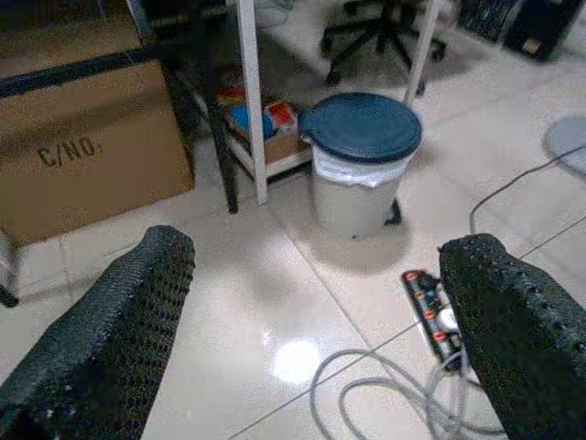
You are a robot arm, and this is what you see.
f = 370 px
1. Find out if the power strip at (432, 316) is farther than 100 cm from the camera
no
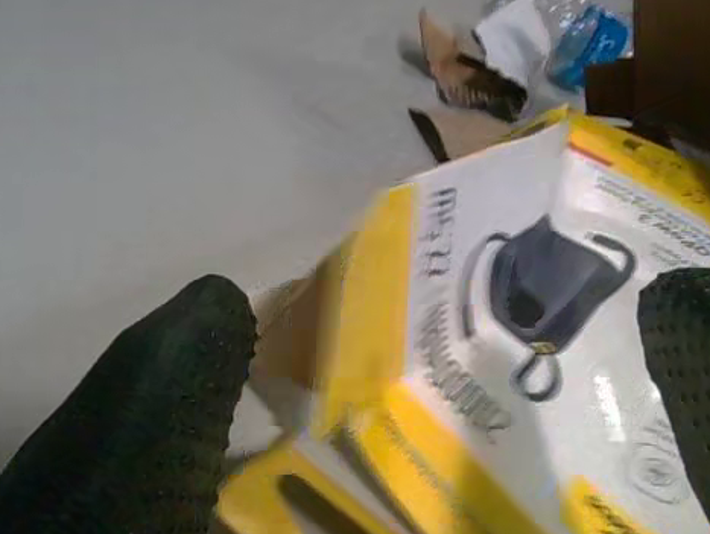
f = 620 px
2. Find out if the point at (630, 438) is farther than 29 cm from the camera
no
